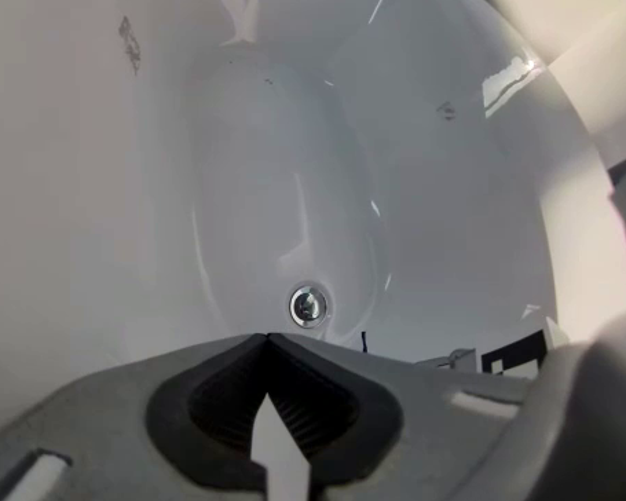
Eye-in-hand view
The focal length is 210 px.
Prompt: how far is the spot at pixel column 183, row 153 from the spot at pixel column 252, row 353 in real life
(a) 348 millimetres
(b) 725 millimetres
Response: a

Prompt: In this photo, does the spot at pixel column 445, row 192 lie less than 700 millimetres from the point the shot was taken from?
(a) No
(b) Yes
Response: b

Prompt: the depth at the spot at pixel column 267, row 130?
(a) 760 millimetres
(b) 388 millimetres
Response: b

Prompt: In the actual world, the spot at pixel column 328, row 138 is how far from the spot at pixel column 267, row 130?
(a) 75 millimetres
(b) 146 millimetres
Response: b

Prompt: depth from camera for the spot at pixel column 328, row 138
(a) 304 millimetres
(b) 453 millimetres
Response: b

Prompt: Is the spot at pixel column 183, row 153 in excess of 100 millimetres from the lens?
(a) Yes
(b) No
Response: a

